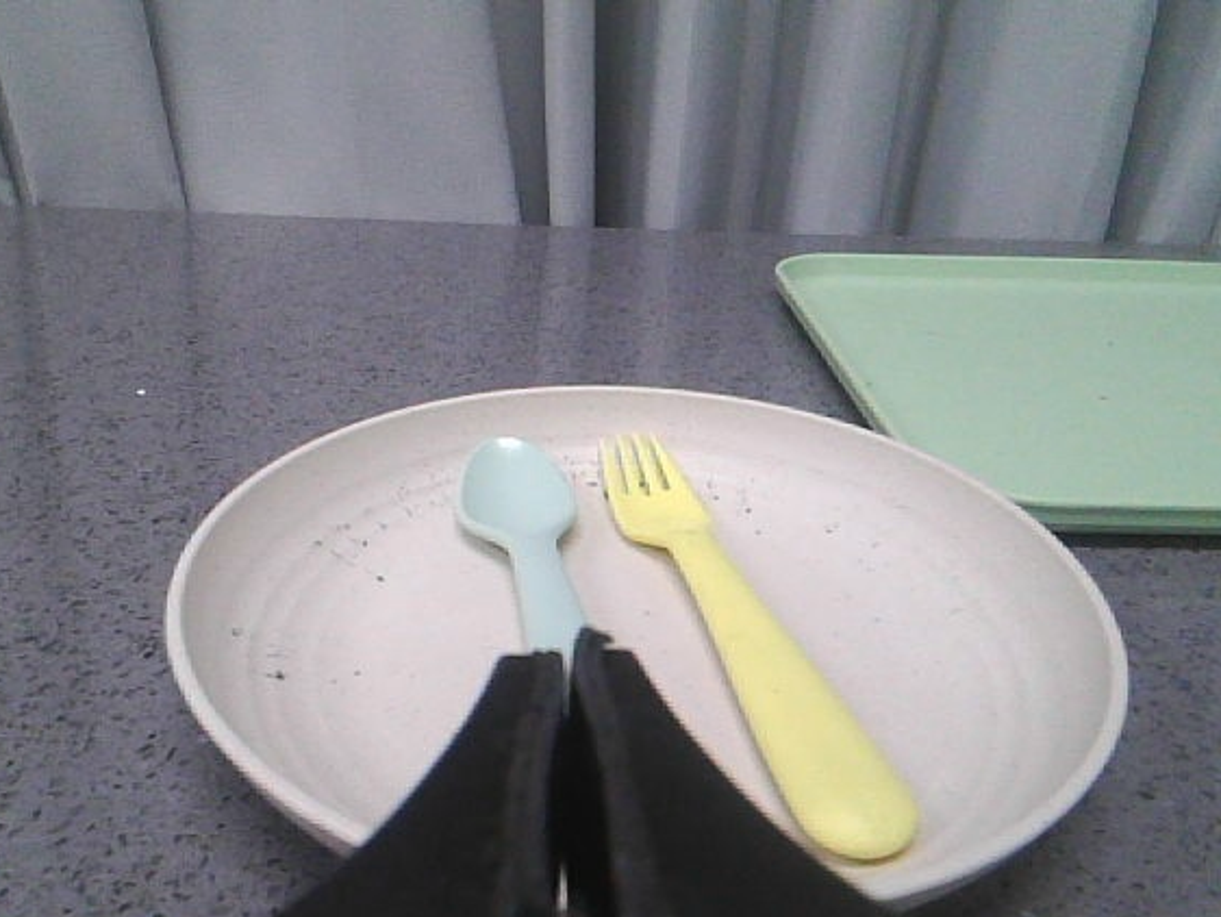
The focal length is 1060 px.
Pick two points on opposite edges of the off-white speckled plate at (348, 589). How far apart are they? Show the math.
Actual span ≈ 18.9 cm
Edge pixels: (167, 589), (1125, 677)
Apparent span = √((1125 - 167)² + (677 - 589)²) = 962 px
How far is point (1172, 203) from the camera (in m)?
0.64
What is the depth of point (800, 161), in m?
0.64
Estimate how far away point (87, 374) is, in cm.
39.9
